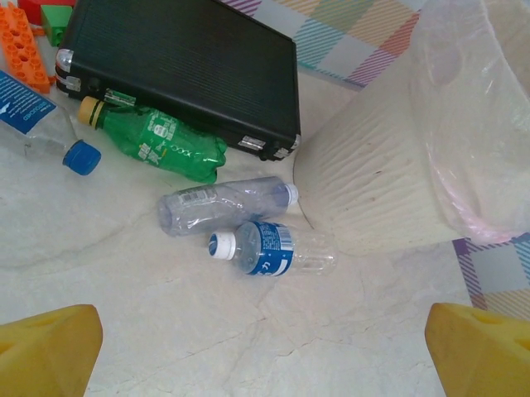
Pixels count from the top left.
Rotating the image by a half turn, which half holds the bin seen at (373, 191), right or left?

left

After flipping this image so left swaps with right, is the green bottle seen at (170, 147) on the left or right?

right

Does dragging the black case seen at (183, 66) rightward take it away from the middle of the image?

no

